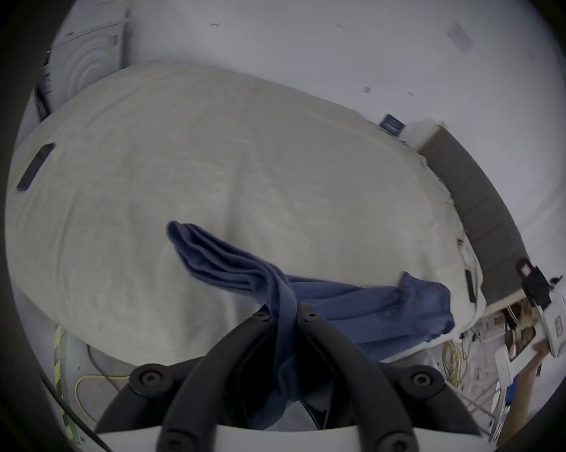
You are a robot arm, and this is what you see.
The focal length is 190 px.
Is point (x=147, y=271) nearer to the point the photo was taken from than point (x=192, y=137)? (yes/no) yes
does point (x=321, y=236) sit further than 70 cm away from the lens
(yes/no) no
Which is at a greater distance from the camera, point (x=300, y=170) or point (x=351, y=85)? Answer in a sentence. Of point (x=300, y=170) and point (x=351, y=85), the camera is farther from point (x=351, y=85).
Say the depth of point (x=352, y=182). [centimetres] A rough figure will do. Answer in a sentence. From the lens, point (x=352, y=182) is about 47 cm away.
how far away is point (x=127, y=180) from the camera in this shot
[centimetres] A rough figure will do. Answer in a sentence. In camera coordinates, point (x=127, y=180) has a depth of 25 cm.
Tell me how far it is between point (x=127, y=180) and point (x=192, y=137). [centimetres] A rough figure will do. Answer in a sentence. From point (x=127, y=180) to point (x=192, y=137) it is 17 cm.
